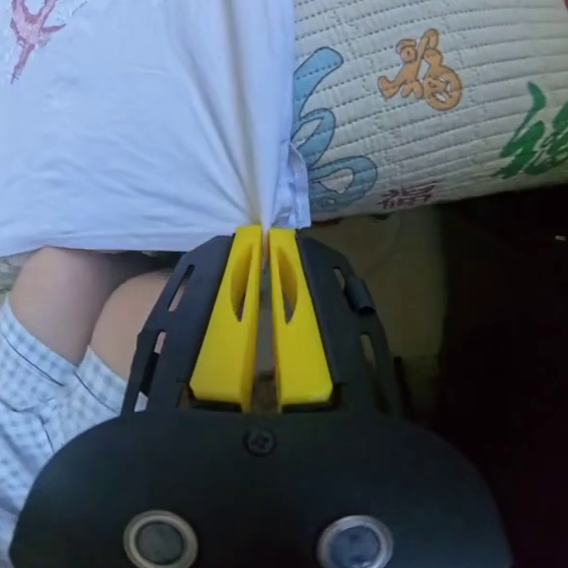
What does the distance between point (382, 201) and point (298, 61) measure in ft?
0.449

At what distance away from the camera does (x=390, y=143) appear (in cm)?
16.8

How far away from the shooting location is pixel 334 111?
154 millimetres

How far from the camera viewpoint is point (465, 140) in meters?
0.159

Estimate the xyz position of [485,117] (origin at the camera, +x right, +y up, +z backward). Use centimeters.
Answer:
(15.3, 11.2, -14.1)

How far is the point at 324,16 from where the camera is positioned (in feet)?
0.381

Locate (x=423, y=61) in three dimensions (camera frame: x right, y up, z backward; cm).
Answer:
(9.7, 13.9, -12.4)

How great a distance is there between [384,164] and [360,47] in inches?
3.41

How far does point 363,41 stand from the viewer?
12.3 centimetres

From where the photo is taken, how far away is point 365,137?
0.543 ft

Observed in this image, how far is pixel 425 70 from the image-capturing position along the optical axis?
5.02 inches

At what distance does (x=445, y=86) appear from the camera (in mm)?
132

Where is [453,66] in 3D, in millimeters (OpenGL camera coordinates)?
(119, 138, -121)

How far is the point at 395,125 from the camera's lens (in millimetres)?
157
